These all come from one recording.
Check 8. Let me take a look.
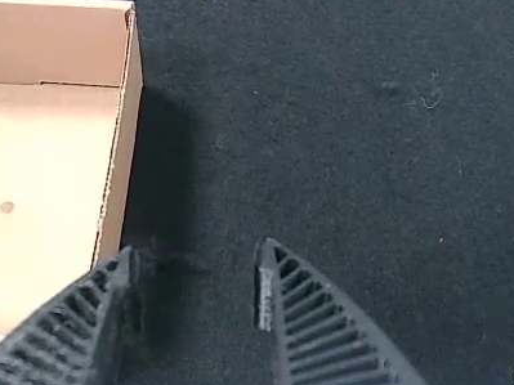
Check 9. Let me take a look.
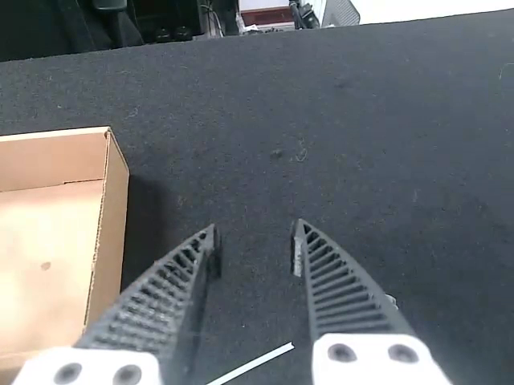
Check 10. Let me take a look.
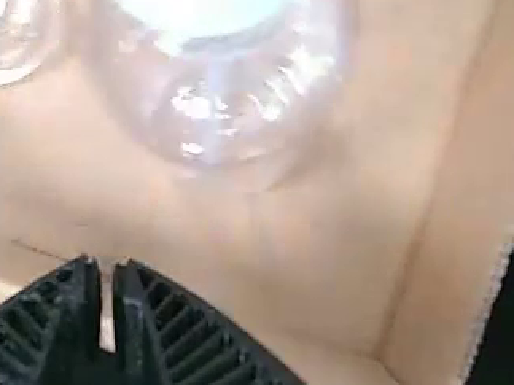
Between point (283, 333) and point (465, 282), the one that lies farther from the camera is point (283, 333).
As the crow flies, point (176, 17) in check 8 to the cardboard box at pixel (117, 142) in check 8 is 5 inches.
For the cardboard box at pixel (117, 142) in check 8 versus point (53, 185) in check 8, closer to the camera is the cardboard box at pixel (117, 142) in check 8.
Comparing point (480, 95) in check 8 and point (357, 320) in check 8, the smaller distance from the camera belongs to point (357, 320) in check 8.
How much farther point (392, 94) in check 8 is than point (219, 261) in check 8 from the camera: 2 inches.
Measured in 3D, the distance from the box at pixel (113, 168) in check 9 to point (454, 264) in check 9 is 9 inches.
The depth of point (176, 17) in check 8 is 12 inches.
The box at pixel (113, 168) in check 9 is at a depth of 10 inches.
